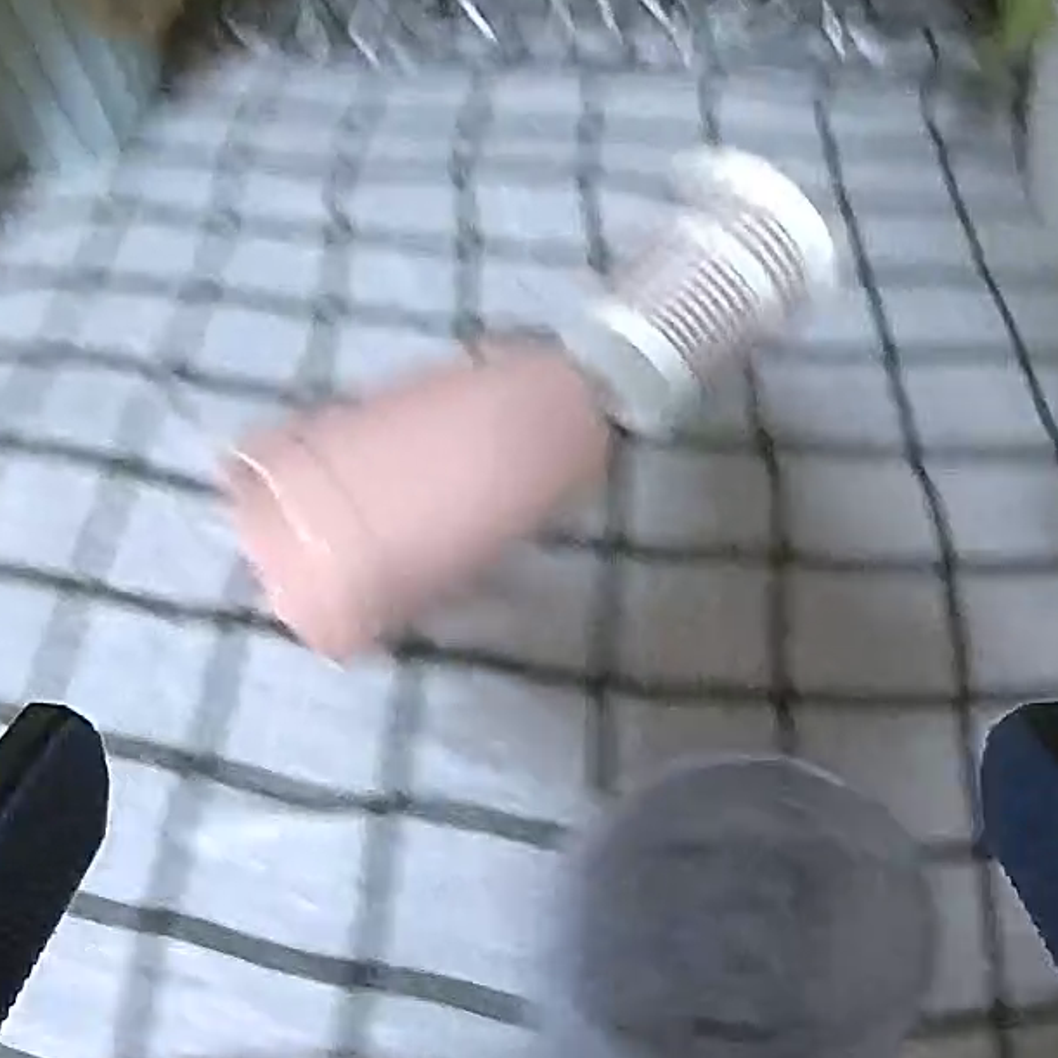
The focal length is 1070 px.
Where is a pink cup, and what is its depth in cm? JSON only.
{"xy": [378, 504], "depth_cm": 29.1}
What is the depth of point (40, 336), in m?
0.427
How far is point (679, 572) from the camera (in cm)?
34.7
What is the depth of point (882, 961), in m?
0.149
